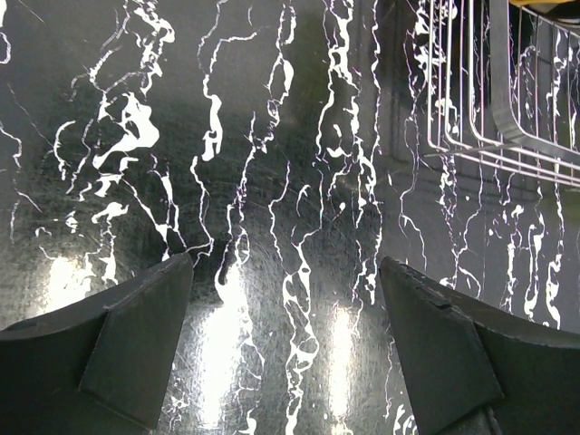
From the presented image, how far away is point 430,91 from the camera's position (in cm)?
36.3

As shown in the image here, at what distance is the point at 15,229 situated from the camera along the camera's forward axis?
0.216 meters

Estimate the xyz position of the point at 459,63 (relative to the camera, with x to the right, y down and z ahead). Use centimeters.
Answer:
(18.5, -17.2, 38.4)

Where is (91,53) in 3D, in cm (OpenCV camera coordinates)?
(-13.8, -11.6, 24.1)

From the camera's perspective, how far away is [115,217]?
0.784ft

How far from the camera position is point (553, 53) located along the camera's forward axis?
45.5 cm

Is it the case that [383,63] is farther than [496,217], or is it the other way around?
[496,217]

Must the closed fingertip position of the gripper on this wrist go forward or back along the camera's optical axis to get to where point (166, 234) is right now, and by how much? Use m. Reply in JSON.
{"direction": "forward", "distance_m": 0.102}

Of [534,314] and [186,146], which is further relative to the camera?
[534,314]

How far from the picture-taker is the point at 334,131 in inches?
12.36

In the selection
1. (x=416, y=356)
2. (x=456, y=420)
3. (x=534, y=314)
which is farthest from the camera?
(x=534, y=314)

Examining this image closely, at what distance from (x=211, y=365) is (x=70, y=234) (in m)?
0.132

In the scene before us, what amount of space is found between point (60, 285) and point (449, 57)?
1.369 feet

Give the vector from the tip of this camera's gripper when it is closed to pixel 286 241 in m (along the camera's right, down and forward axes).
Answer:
(-0.002, -0.003, 0.138)

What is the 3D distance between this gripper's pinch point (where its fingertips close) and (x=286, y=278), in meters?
0.138

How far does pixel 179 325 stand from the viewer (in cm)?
13.3

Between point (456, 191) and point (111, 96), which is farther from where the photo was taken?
point (456, 191)

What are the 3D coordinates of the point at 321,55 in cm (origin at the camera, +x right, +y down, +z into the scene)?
(2.7, -14.8, 31.5)

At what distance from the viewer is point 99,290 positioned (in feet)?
0.760

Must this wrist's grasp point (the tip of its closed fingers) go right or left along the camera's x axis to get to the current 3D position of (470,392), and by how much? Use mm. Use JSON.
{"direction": "right", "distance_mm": 42}

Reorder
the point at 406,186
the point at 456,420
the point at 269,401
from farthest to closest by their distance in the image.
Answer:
the point at 406,186 → the point at 269,401 → the point at 456,420

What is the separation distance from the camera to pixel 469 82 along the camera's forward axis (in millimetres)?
383

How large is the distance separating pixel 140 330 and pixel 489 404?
0.290ft

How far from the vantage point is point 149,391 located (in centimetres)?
10.7

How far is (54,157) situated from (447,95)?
14.20 inches

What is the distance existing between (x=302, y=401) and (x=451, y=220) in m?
0.227

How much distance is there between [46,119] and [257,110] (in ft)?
0.481
